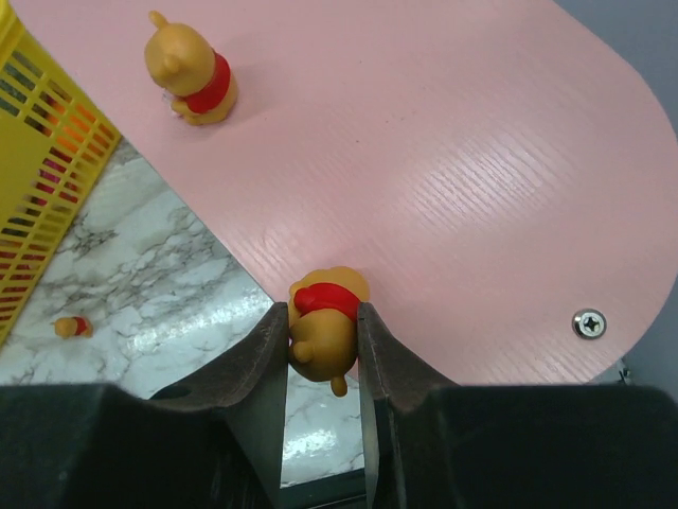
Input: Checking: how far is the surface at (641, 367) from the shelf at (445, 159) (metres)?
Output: 0.488 m
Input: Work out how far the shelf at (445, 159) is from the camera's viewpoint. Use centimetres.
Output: 18.1 cm
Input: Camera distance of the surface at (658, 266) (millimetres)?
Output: 167 mm
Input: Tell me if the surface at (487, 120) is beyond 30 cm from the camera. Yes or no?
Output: No
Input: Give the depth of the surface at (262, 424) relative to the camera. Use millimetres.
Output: 89 mm
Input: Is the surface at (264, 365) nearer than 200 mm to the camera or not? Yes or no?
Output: Yes
